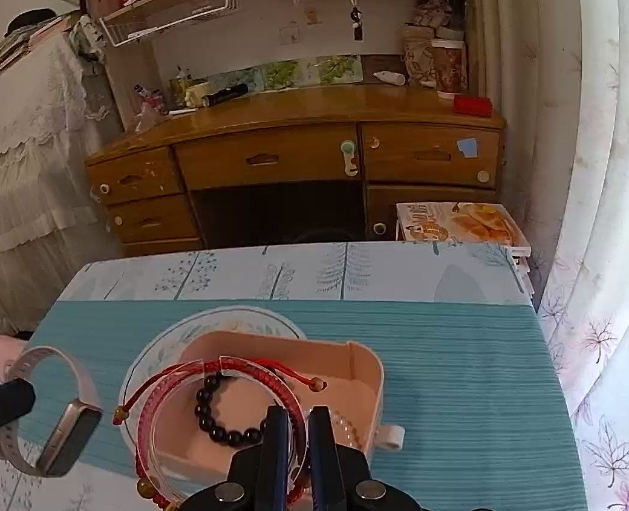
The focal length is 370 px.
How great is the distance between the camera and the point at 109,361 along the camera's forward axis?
0.369m

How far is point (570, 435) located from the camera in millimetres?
231

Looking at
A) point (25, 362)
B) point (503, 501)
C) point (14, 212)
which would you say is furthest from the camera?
point (14, 212)

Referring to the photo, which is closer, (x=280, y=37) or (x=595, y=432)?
(x=595, y=432)

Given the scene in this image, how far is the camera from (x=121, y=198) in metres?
1.055

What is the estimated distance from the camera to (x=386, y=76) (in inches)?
45.20

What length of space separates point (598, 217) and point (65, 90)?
4.674ft

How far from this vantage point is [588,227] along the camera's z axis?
474 millimetres

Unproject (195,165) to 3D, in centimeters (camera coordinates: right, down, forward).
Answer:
(-32.0, -25.5, 96.7)

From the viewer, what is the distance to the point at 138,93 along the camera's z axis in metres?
1.181

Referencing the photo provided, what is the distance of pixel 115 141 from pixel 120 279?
827mm

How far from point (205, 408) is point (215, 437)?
32mm

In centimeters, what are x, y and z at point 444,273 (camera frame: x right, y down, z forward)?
(15.2, 1.7, 41.8)

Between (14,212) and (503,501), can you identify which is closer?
(503,501)

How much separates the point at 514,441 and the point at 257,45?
1411 millimetres

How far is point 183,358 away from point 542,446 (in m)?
0.317

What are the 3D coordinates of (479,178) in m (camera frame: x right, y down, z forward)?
(0.399, -0.201, 0.832)

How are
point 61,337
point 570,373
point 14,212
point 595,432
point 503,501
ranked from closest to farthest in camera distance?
point 503,501 → point 595,432 → point 61,337 → point 570,373 → point 14,212

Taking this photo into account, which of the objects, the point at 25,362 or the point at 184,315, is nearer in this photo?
the point at 25,362

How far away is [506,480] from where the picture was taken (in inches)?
8.43

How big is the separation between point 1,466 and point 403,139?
938 millimetres

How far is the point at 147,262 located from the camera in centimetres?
53.1

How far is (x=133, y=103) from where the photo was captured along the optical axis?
3.858ft
